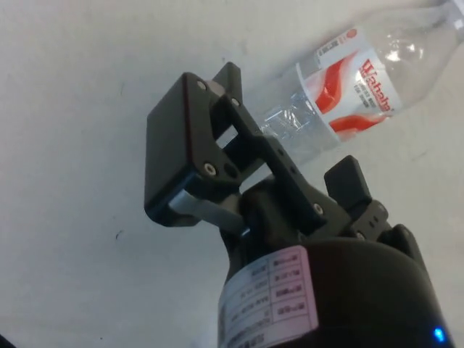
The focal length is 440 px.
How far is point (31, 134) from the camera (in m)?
0.370
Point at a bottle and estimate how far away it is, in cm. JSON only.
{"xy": [378, 69], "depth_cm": 27.4}
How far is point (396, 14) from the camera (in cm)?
30.1
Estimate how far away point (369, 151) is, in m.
0.390
